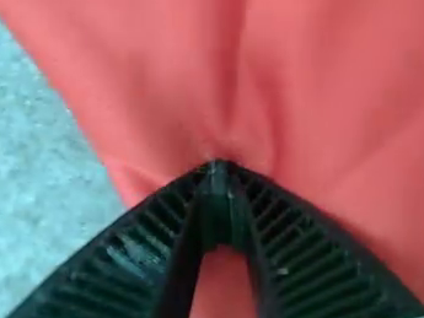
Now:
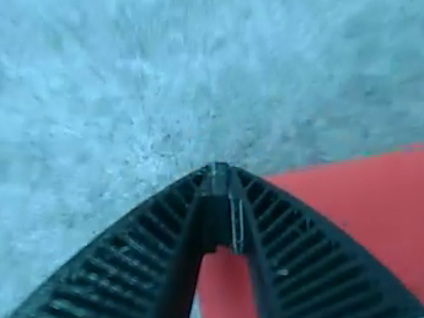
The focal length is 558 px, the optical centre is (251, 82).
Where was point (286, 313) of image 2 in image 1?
on the gripper
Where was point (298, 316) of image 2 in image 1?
on the gripper
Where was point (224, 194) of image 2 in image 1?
on the gripper
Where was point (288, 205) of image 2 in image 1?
on the gripper
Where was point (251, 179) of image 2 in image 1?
on the gripper
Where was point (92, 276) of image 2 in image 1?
on the gripper
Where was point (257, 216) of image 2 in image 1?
on the gripper
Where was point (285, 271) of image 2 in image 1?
on the gripper
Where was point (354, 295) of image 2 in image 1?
on the gripper
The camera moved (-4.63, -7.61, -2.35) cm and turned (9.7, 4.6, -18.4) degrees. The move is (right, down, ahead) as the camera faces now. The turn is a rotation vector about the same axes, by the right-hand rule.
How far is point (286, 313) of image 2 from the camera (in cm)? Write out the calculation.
Same point in image 1: it moves with the camera, so can't triangulate
Depth by eye ~ 8.2 cm
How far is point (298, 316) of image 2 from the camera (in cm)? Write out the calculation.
Same point in image 1: it moves with the camera, so can't triangulate
Depth by eye ~ 8.2 cm
